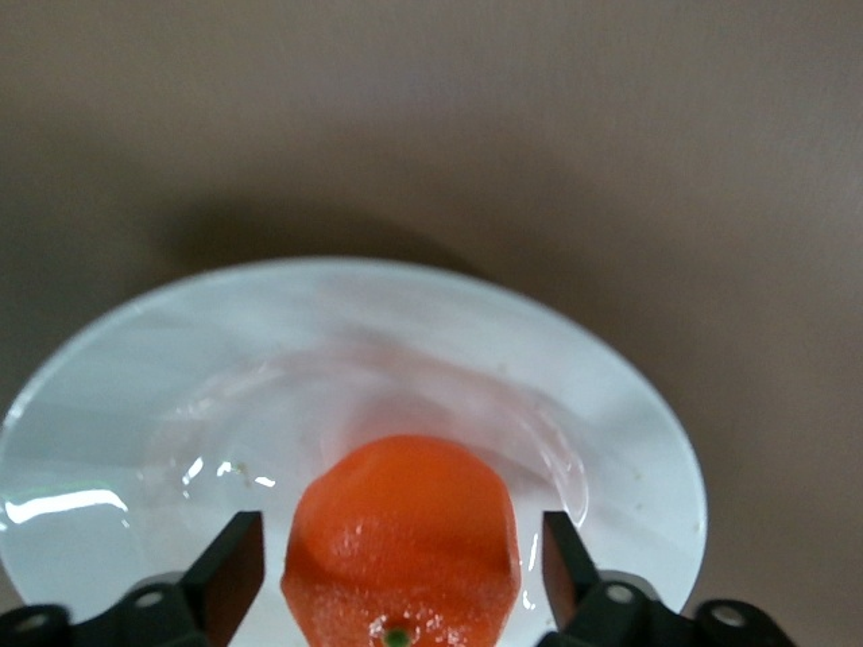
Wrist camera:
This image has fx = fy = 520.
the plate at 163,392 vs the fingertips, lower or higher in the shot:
higher
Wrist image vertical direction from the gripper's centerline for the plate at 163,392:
up
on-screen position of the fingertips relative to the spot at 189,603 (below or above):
above
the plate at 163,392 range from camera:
16 cm
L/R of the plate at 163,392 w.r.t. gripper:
left
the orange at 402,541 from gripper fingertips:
3 cm
